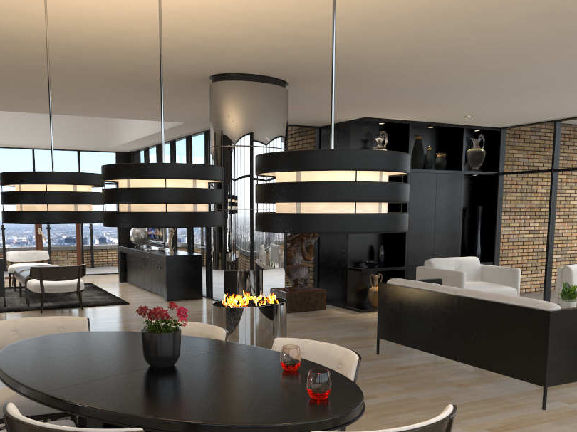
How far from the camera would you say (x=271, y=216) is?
2087mm

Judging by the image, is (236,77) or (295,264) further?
(295,264)

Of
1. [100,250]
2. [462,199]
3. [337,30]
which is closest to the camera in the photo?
[337,30]

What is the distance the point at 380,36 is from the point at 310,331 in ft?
12.8

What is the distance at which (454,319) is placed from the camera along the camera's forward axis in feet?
17.9

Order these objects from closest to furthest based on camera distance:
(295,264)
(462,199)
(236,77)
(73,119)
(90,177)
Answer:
(90,177), (236,77), (295,264), (462,199), (73,119)

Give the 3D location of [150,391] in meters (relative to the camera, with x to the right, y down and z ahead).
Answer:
(-0.55, 0.70, 2.43)

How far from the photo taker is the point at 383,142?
9.55 m

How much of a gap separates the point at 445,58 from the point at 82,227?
10.2 m

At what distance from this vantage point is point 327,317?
8.62 metres

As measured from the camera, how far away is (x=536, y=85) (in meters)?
6.78

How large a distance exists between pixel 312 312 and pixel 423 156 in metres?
2.86

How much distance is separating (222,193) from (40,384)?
112cm

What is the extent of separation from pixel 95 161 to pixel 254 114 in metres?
8.79

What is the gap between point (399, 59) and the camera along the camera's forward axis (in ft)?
18.2

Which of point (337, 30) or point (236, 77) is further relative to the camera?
point (236, 77)

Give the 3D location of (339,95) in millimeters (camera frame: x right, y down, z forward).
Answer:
(561, -1325, 7273)

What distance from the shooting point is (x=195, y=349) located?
317 centimetres

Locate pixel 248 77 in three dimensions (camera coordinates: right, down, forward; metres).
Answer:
(-0.38, -1.29, 6.08)

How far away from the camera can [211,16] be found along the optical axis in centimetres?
428

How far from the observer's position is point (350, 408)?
2240mm

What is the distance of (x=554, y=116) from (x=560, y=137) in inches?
18.7

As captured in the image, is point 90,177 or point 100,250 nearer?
point 90,177
